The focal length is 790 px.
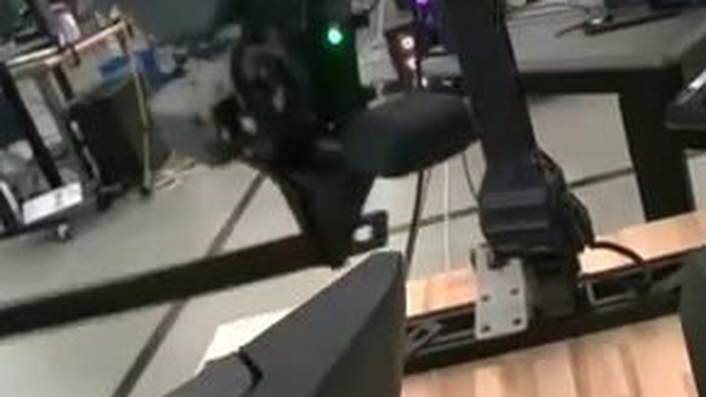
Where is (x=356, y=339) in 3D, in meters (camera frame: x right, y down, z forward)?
(0.001, 0.014, 0.081)

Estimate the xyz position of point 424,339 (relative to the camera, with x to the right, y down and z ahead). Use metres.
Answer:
(0.072, 0.136, 0.774)

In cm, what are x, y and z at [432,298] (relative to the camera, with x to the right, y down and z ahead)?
(8.9, 10.8, 86.4)

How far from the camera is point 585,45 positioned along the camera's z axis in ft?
3.403

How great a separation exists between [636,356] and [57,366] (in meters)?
2.710

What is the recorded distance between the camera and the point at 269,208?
371.1 cm

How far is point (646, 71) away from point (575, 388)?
45.4 centimetres

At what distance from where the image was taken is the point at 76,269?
3.762 m

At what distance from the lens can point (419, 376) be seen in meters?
0.753

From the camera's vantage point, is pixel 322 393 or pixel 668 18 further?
pixel 668 18

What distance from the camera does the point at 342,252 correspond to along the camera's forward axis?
46.1 cm

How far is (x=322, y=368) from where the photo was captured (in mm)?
73

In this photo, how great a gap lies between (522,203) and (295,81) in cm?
33.4

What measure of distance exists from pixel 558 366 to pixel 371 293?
2.106 feet

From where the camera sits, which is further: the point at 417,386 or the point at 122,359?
the point at 122,359

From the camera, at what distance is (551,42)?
42.94 inches

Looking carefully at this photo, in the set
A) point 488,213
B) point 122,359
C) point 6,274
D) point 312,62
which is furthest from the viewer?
point 6,274

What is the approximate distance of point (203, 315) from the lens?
3.018m

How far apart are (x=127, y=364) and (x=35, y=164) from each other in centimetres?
194.5

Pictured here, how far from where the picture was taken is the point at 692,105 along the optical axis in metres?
0.864

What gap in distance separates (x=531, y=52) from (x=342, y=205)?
0.709 meters

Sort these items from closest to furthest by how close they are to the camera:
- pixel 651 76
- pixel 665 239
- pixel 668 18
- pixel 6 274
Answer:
pixel 665 239, pixel 651 76, pixel 668 18, pixel 6 274

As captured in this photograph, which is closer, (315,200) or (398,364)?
(398,364)
